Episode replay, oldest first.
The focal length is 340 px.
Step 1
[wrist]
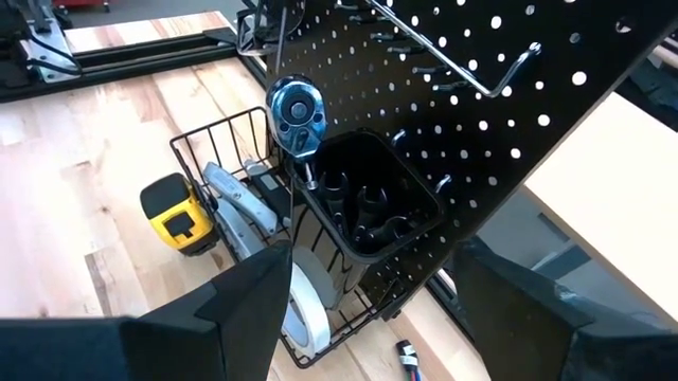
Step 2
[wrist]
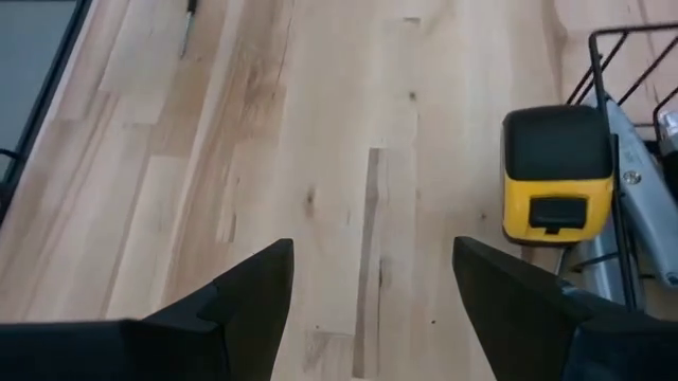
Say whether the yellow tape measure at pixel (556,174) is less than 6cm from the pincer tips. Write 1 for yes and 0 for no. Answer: 0
